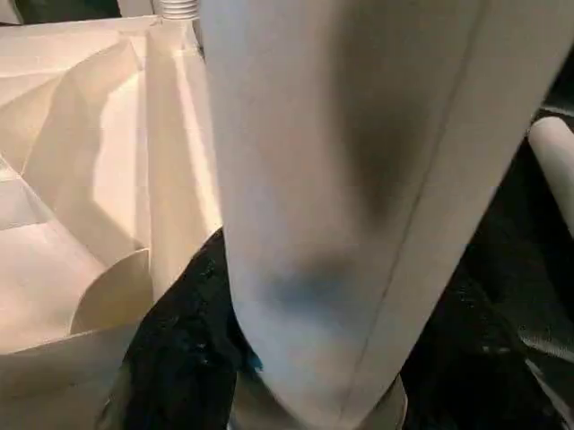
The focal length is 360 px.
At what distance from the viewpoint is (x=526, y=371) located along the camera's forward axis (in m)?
0.06
